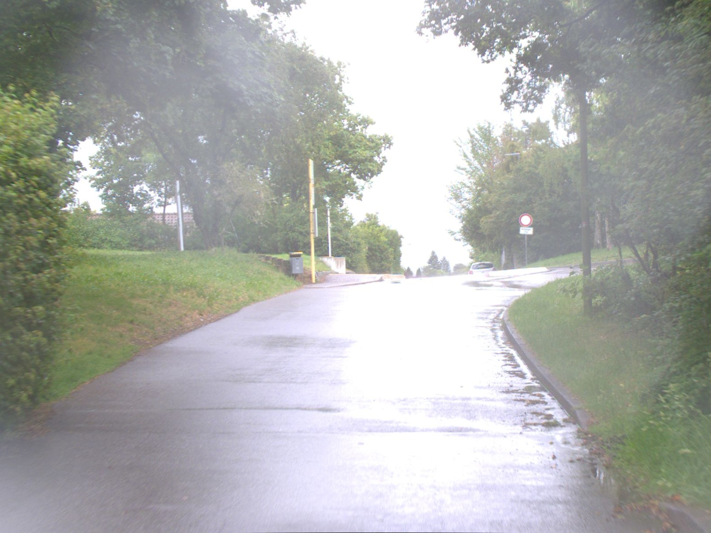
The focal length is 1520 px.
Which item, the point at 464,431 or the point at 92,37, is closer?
the point at 464,431

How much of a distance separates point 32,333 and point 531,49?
977 centimetres

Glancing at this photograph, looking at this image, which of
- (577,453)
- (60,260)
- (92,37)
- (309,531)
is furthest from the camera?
(92,37)

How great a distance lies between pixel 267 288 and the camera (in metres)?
33.8

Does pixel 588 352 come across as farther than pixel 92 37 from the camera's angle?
No

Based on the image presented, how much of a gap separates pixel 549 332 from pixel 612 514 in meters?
11.8

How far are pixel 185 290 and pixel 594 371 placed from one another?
13.8 meters

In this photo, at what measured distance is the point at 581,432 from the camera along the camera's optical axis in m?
11.8

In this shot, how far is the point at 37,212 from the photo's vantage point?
1213cm

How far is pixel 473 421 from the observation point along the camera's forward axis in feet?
41.1

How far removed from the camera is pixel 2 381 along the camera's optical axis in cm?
1072

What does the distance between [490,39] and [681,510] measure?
11.4 m

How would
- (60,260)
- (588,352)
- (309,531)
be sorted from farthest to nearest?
(588,352), (60,260), (309,531)

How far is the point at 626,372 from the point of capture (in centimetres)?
1507

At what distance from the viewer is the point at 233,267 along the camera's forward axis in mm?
35309

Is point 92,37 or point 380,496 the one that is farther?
point 92,37

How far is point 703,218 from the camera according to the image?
10.3 m

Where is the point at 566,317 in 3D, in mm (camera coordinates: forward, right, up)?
(22132, 3073, -745)

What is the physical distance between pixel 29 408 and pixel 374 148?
4971 cm

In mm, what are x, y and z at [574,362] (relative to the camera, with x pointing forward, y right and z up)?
(16297, 2348, -1017)

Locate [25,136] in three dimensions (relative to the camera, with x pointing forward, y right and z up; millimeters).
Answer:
(11824, -2555, 1001)

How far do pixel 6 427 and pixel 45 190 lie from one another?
1.83 metres

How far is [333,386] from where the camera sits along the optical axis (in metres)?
15.2
